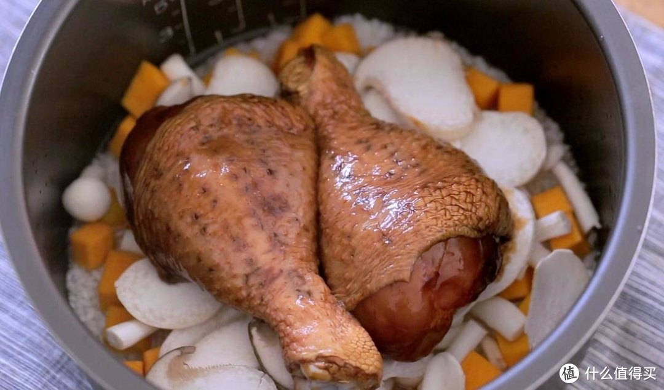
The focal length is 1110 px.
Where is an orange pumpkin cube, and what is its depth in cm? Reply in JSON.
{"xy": [113, 275], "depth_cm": 47.4}
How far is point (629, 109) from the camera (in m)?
0.408
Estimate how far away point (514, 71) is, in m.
0.519
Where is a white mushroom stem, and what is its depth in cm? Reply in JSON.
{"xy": [577, 197], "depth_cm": 48.3}
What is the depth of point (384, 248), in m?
0.410
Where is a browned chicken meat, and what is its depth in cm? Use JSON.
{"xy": [395, 214], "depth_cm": 41.4}
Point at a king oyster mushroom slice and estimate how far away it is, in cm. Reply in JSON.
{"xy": [421, 84], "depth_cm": 49.6}
